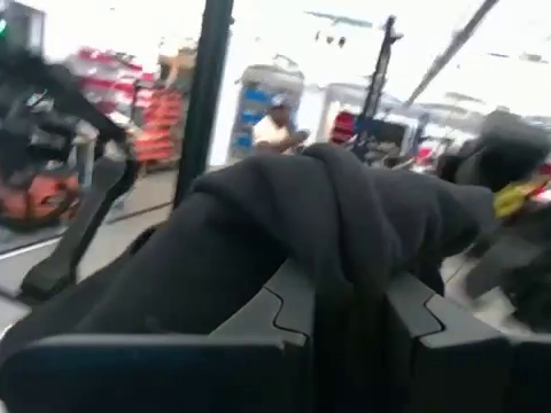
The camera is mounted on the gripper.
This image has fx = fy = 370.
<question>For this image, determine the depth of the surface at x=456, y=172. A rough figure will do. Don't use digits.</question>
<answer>Thirty-five centimetres</answer>
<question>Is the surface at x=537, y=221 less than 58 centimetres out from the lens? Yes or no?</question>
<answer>Yes</answer>
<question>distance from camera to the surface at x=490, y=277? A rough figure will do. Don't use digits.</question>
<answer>Twenty-six centimetres</answer>
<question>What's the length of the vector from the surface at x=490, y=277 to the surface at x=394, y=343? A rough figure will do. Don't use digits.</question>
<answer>Twenty-three centimetres</answer>
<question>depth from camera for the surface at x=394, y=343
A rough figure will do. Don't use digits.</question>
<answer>Seven centimetres</answer>
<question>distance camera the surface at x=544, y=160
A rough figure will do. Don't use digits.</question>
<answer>Twenty-nine centimetres</answer>
